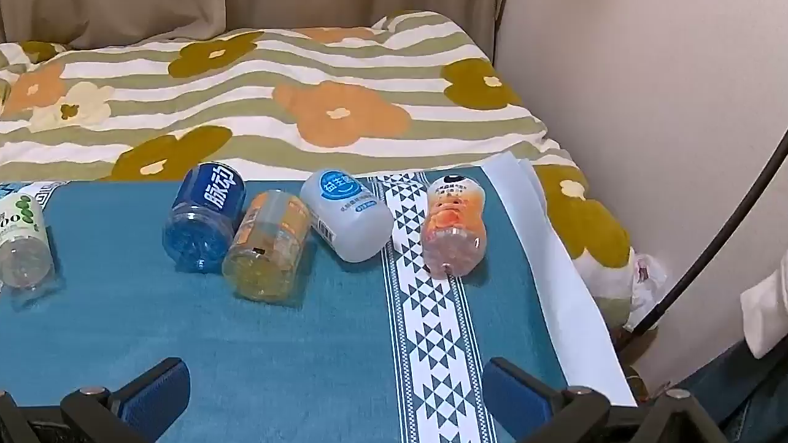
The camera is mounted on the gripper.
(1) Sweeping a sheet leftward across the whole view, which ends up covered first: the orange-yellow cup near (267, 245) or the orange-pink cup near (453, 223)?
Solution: the orange-pink cup
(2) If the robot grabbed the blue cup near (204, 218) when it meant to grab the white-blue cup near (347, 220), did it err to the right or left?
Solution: left
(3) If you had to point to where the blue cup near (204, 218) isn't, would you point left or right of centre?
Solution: right
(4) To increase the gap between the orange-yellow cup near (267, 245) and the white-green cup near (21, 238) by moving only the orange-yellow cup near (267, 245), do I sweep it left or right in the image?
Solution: right
